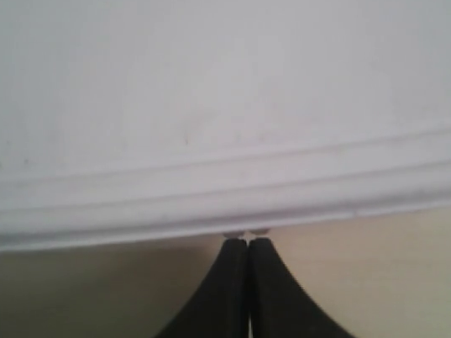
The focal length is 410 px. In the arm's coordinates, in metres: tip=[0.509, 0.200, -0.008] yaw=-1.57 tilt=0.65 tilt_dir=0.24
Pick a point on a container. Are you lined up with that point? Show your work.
Container: at (228, 95)
Going straight down, the gripper lands at: (255, 270)
Gap right in the image ≈ -0.011 m
Gap up in the image ≈ 0.065 m
Image right, in the arm's axes = (cos(yaw), sin(yaw)) = (cos(-1.57), sin(-1.57)) = (0.001, -1.000)
Image up, in the arm's axes = (-sin(yaw), cos(yaw)) = (1.000, 0.001)
Move = gap right × image right + gap up × image up = -0.011 × (0.001, -1.000) + 0.065 × (1.000, 0.001) = (0.065, 0.011) m
Goal = tip + move = (0.509, 0.200) + (0.065, 0.011) = (0.574, 0.211) m
Distance to move = √(0.065² + 0.011²) = 0.066 m
Lined up (within 0.02 m)? 0.066 ≥ 0.02, so no
